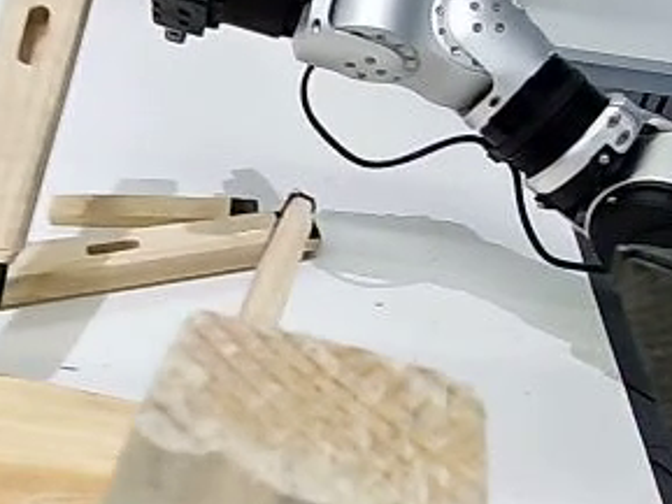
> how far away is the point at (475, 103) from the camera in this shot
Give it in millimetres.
About 395mm.
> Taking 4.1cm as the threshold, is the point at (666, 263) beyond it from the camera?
Yep.
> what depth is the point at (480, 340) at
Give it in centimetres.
About 42.7cm.
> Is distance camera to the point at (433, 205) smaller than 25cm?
Nope.
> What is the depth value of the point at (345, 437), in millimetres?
About 92mm.
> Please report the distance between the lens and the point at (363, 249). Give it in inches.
About 19.1in.
